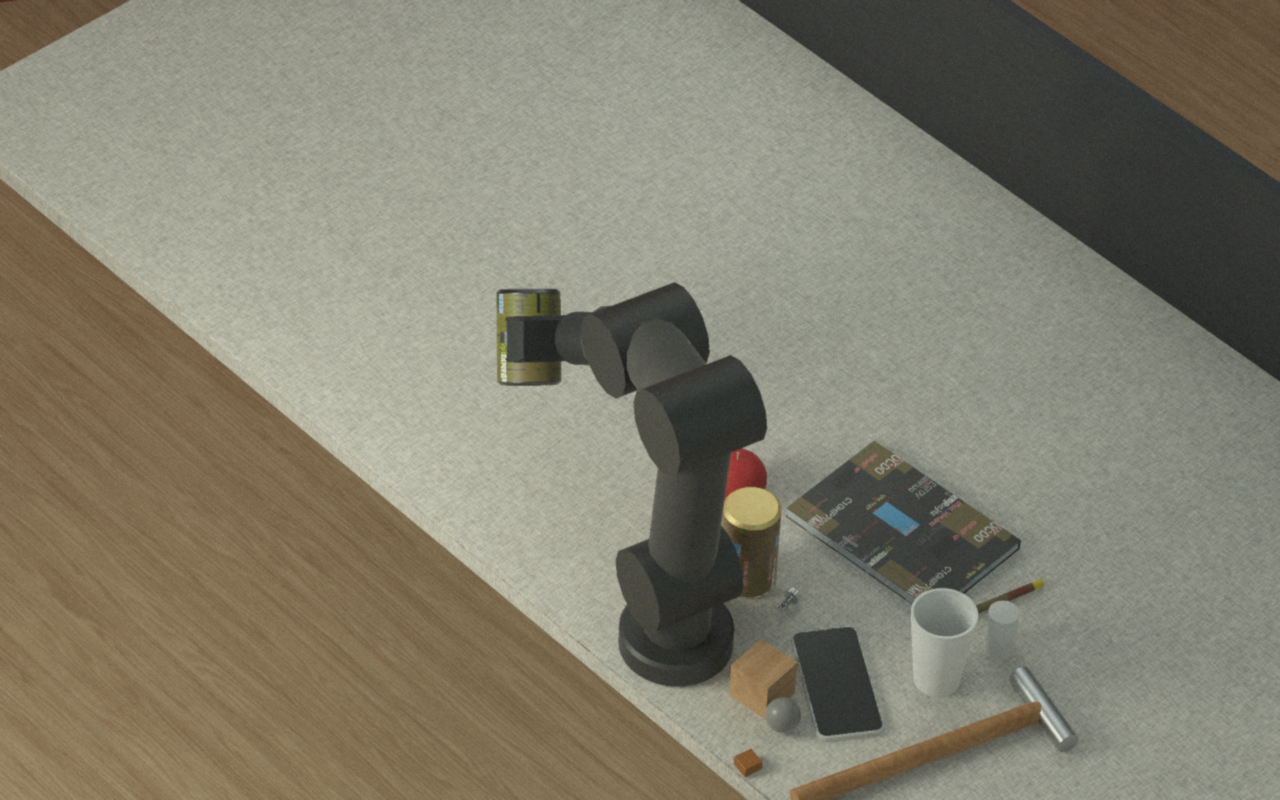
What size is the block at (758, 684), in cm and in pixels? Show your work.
Physical span ≈ 7.1 cm
Edges: (745, 705), (780, 651)
Apparent span = √((780 − 745)² + (705 − 651)²) = 64 px
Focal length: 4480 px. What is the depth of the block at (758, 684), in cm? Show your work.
Depth = focal length × physical span ÷ apparent span = 4480 × 7.1 ÷ 64 = 497.0 cm
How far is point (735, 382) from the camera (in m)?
4.735
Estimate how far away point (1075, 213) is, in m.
5.527
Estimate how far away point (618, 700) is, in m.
6.197
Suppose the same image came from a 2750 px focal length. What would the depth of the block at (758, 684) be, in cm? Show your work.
Depth = focal length × physical span ÷ apparent span = 2750 × 7.1 ÷ 64 = 305.1 cm
